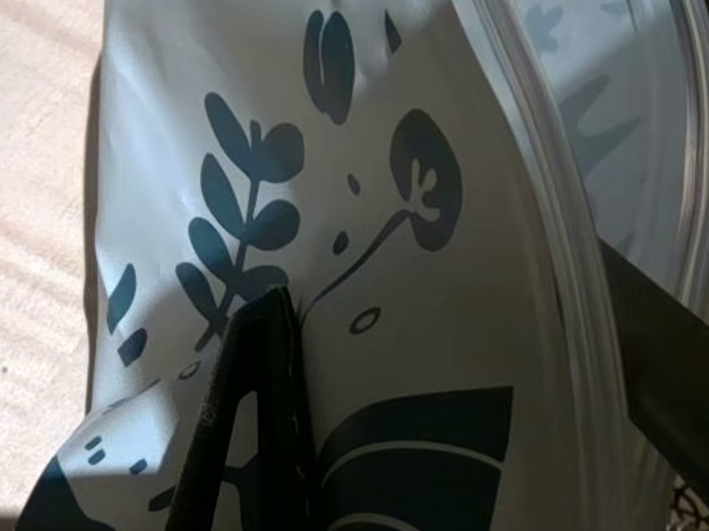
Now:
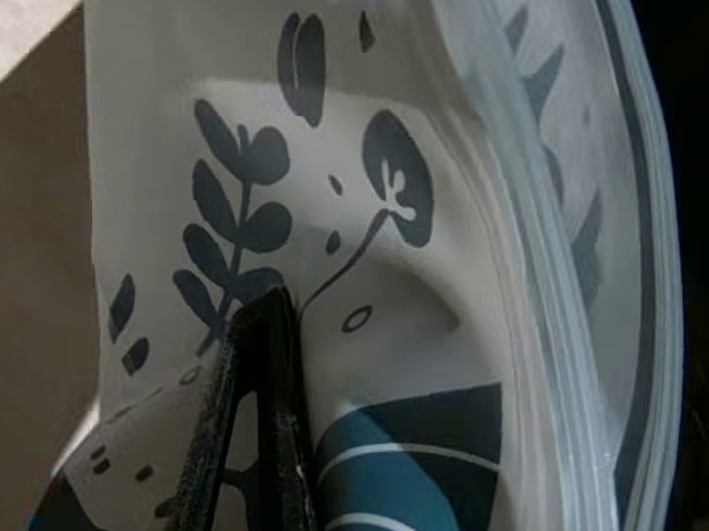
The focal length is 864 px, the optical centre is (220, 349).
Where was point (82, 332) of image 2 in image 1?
hidden
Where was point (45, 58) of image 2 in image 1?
hidden
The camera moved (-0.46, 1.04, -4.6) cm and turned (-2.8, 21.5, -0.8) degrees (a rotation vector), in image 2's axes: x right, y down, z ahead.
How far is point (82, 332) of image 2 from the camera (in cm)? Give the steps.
In image 1: hidden, so can't triangulate
Depth by eye ≈ 24.9 cm
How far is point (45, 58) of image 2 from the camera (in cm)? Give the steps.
In image 1: hidden, so can't triangulate
Depth by eye ≈ 26.6 cm
